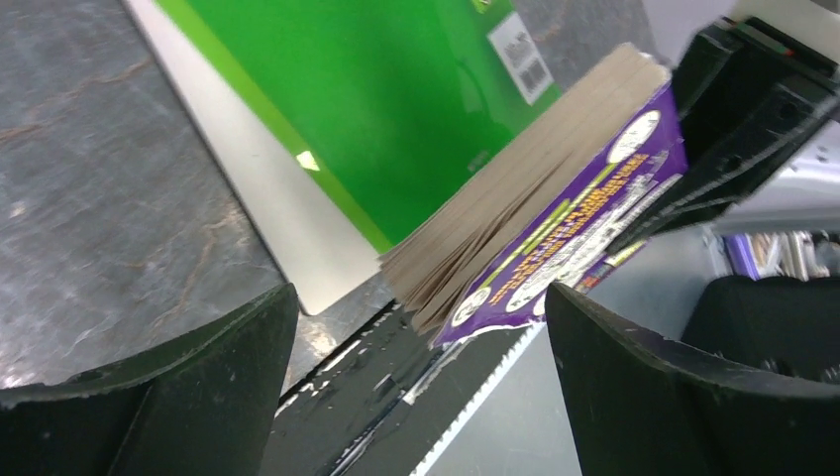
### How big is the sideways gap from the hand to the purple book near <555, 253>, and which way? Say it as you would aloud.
Six centimetres right

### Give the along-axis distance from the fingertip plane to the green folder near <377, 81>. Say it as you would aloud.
Twenty centimetres

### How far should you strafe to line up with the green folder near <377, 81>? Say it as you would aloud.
Three centimetres left

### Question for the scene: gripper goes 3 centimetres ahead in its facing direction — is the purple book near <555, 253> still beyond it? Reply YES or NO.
YES

